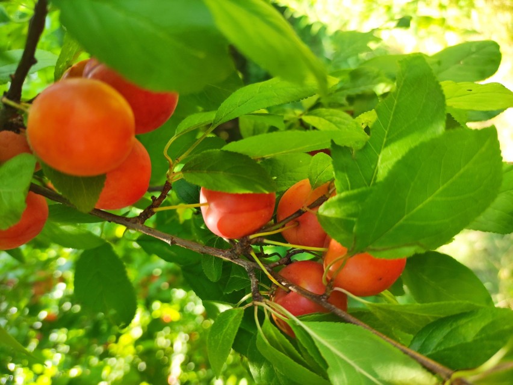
Who's farther from the camera here, the green leaf @ x=430, y=194 or the brown branch @ x=149, y=230? -> brown branch
Quick one: the fruit stem @ x=294, y=246 nearer the lens than the red fruit @ x=80, y=127? -> no
camera to the thin twig @ x=153, y=204 distance pls
Give it in cm. Digits only. -> 24.4
How much distance lies between the red fruit @ x=80, y=127 and the plum cluster @ x=301, y=235, point to point in cm? Digits only. -> 10.3
Is the surface at x=358, y=225 more in the foreground than the plum cluster @ x=301, y=235? -> yes
I want to know how far the surface at x=373, y=271 is from the camera. Give it in cm. Digits only. -> 21.8
What distance is the surface at x=57, y=212 from the camera at in cm? Digits only. -> 26.6
